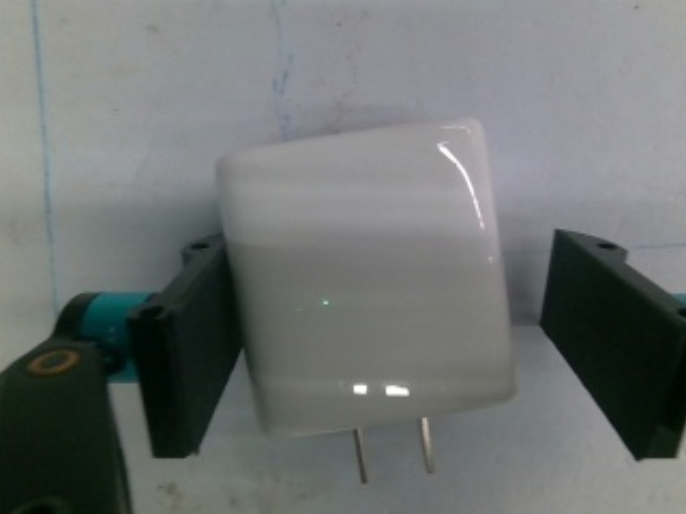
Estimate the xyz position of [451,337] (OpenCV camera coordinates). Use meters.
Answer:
(0.018, 0.013, 0.076)

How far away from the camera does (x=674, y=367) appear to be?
0.06m

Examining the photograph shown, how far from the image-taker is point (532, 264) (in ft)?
0.33

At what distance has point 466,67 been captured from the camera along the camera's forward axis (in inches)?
3.95

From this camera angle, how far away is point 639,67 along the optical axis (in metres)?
0.10

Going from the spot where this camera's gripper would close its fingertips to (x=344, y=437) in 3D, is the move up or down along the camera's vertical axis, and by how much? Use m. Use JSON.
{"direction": "down", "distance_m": 0.033}

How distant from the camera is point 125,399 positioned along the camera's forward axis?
0.304 ft

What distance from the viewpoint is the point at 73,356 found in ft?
0.21

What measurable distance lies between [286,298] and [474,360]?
0.03m

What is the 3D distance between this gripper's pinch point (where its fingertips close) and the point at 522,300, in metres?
0.03

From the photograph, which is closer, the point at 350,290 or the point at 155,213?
the point at 350,290

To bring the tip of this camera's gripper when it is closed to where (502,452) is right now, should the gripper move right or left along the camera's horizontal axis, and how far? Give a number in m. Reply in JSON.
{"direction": "right", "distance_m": 0.023}

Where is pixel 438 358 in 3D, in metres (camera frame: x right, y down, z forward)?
(0.016, 0.017, 0.076)

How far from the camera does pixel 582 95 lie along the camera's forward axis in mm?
100

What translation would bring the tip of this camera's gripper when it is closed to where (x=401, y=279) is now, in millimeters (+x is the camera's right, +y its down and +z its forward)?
(-3, -4, -38)

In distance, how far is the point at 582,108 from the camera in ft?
0.33

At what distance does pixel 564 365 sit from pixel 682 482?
3.9 cm

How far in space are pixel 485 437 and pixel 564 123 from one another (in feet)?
0.24

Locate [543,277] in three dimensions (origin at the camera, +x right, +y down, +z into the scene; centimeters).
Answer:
(4.4, 0.5, 10.2)

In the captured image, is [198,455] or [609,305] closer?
[609,305]

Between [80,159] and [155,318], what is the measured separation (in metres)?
0.06

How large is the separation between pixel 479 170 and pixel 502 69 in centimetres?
3.9

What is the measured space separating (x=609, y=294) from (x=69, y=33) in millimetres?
119

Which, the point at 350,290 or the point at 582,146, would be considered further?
the point at 582,146

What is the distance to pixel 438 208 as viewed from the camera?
0.245 ft
